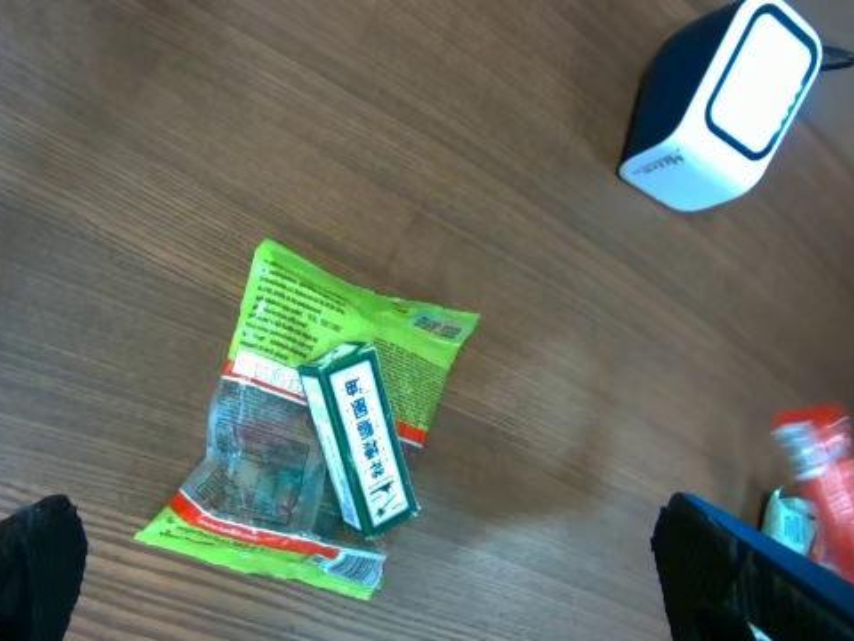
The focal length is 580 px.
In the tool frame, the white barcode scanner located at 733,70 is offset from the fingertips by 23 cm to the right, 6 cm up and 34 cm forward.
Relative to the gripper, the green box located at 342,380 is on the left.
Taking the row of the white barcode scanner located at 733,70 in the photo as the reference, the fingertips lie below it.
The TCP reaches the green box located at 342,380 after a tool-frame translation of 1 cm to the left, 8 cm down and 17 cm forward.
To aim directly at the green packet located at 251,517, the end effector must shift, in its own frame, down.
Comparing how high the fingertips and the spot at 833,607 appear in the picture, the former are higher.
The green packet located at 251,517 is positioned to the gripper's left.
